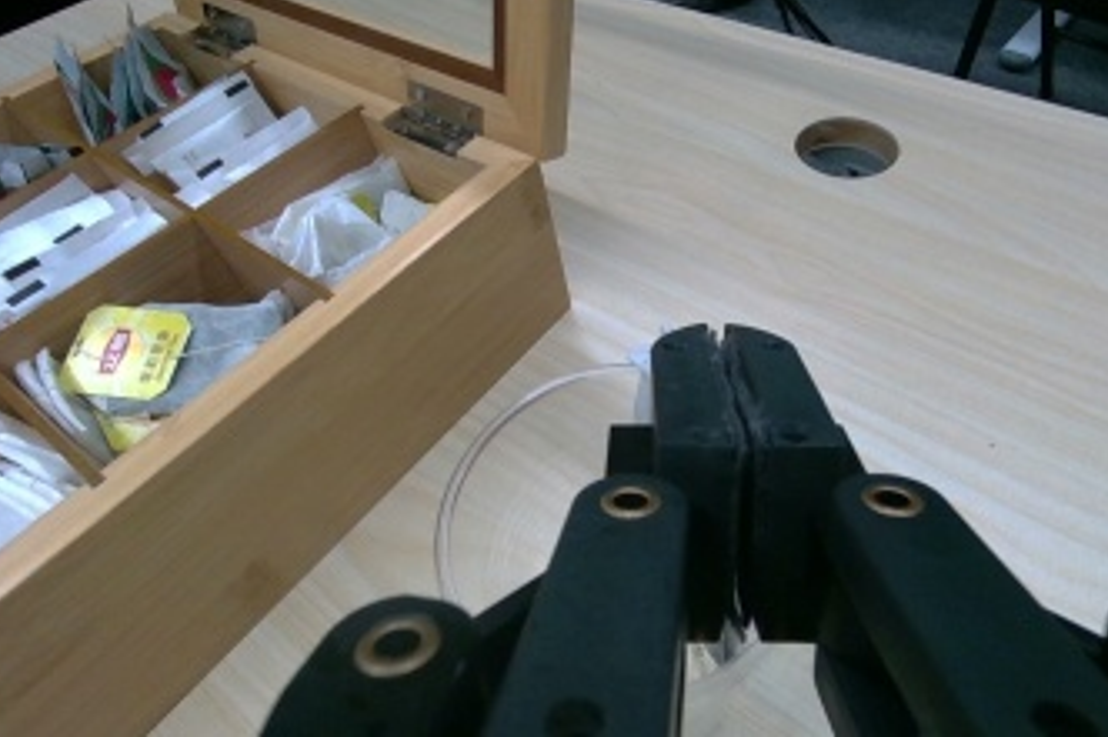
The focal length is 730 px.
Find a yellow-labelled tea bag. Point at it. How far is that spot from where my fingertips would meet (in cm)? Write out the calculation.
Where the fingertips would meet: pixel (710, 378), depth ≈ 11.2 cm
Yellow-labelled tea bag: pixel (128, 345), depth ≈ 21.5 cm
Forward = object depth - fingertip depth = 21.5 - 11.2 = 10.3 cm
Right of the fingertips ≈ -16.5 cm
Down from the fingertips ≈ -0.4 cm
Total distance = √(forward² + right² + down²) = √(10.3² + (-16.5)² + (-0.4)²) = 19.5 cm
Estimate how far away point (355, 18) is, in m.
0.28
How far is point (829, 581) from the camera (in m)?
0.07
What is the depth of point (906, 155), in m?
0.35
